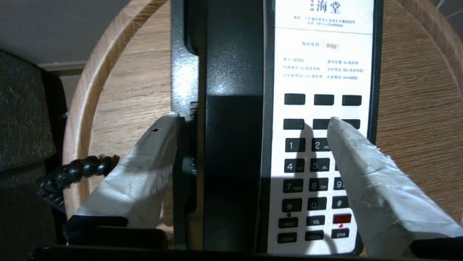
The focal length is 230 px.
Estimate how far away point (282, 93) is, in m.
0.13
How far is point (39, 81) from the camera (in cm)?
61.5
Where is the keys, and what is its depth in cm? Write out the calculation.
Location: (314, 166)
Endpoints: (310, 164), (329, 164)
Apparent size = 329 - 310 = 19 px
Physical size ≈ 1.0 cm
Depth = focal length × physical size / apparent size = 230 × 1.0 / 19 = 12.1 cm
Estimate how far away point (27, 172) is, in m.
0.55
